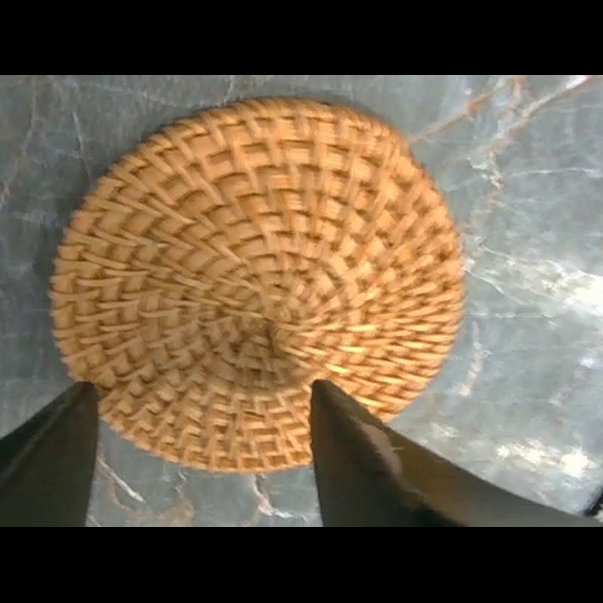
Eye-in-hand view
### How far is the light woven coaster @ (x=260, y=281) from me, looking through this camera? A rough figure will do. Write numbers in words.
Fourteen centimetres

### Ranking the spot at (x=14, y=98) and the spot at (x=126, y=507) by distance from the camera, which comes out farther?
The spot at (x=126, y=507)

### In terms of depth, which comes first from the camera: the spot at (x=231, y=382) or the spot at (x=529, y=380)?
The spot at (x=231, y=382)

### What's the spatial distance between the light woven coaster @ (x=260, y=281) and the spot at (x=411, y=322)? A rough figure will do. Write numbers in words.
Four centimetres

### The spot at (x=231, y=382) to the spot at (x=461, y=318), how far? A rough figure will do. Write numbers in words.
Six centimetres

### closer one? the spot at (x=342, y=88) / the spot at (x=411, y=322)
The spot at (x=342, y=88)

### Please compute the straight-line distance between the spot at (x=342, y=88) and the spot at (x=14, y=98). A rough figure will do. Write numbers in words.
Seven centimetres

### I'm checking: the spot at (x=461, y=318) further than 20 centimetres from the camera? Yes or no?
No

